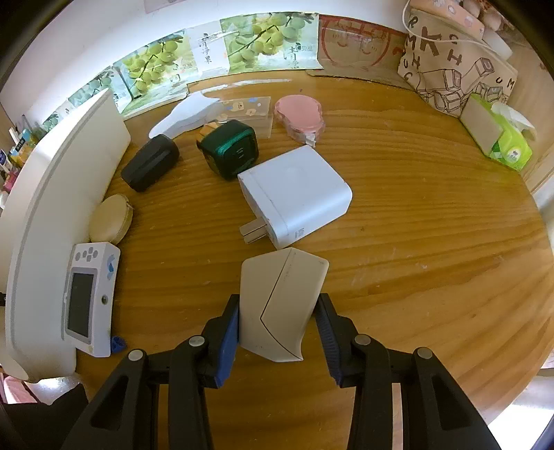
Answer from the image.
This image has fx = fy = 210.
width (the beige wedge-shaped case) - 3.7 centimeters.
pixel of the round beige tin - column 110, row 219
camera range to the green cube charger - 13.7 centimeters.
